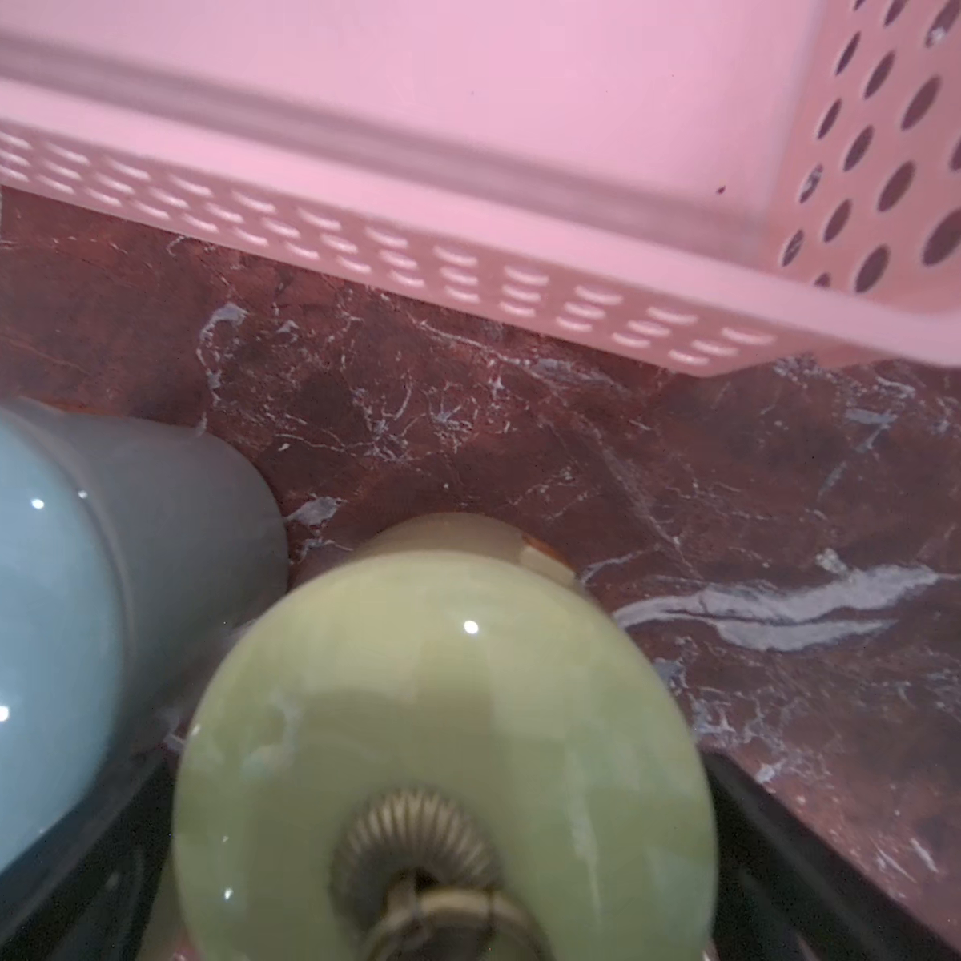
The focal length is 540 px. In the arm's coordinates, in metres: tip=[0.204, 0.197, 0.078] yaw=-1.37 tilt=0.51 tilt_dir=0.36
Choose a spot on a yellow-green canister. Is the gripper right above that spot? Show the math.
Yellow-green canister: pixel (443, 666)
Where the gripper would land: (427, 781)
Offset right in the image: about 0.004 m
Offset up in the image: about 0.026 m
Image right, in the arm's axes = (cos(yaw), sin(yaw)) = (cos(-1.37), sin(-1.37)) = (0.199, -0.980)
Image up, in the arm's axes = (-sin(yaw), cos(yaw)) = (0.980, 0.199)
Move = offset right * image right + offset up * image up = 0.004 * (0.199, -0.980) + 0.026 * (0.980, 0.199) = (0.026, 0.001) m
New position = tip + move = (0.204, 0.197) + (0.026, 0.001) = (0.230, 0.198) m
Distance to move = sqrt(0.026^2 + 0.001^2) = 0.026 m
Lined up (within 0.02 m)? 0.026 >= 0.02, so no
